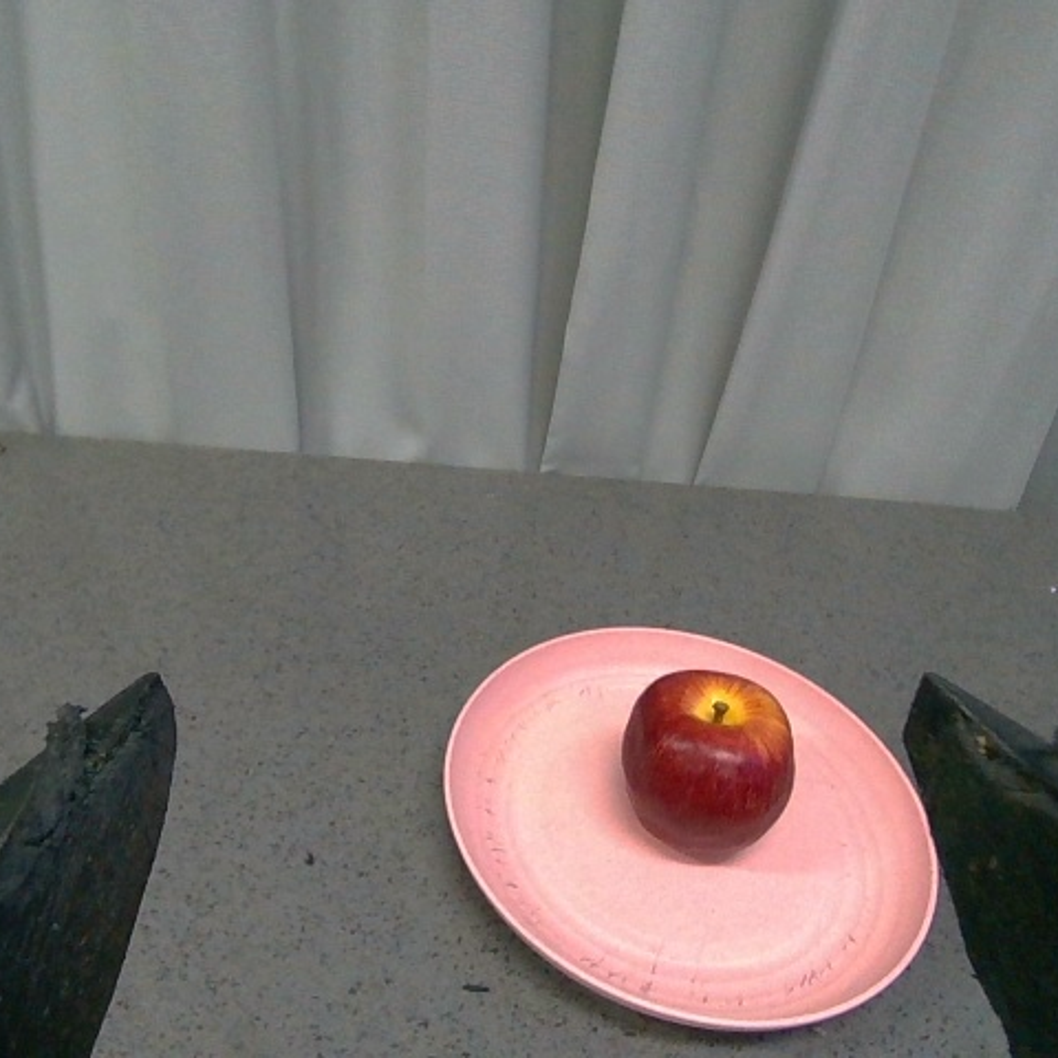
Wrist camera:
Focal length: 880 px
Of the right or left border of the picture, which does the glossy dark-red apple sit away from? left
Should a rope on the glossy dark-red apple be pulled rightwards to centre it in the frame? no
